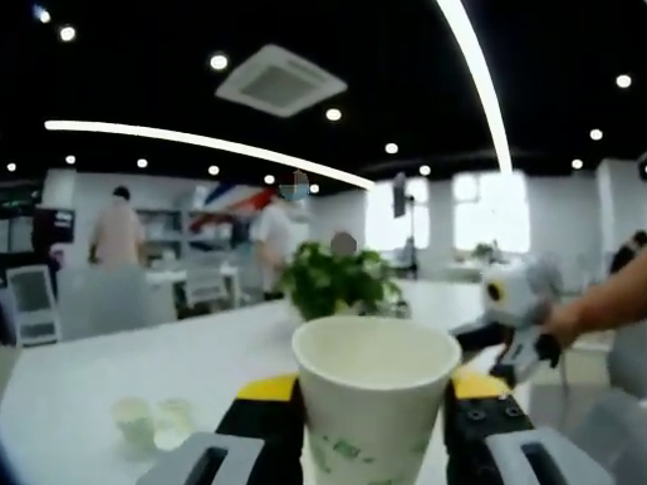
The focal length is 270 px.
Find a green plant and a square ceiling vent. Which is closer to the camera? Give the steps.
Green plant: at (322, 282), depth ≈ 70.1 cm
Square ceiling vent: at (278, 83), depth ≈ 189.3 cm
Compare the depths: 70.1 < 189.3
Answer: green plant
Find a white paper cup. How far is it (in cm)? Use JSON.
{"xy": [364, 422], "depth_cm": 7.7}
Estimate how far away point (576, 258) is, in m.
3.860
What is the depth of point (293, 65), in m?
1.662
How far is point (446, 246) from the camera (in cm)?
538.4
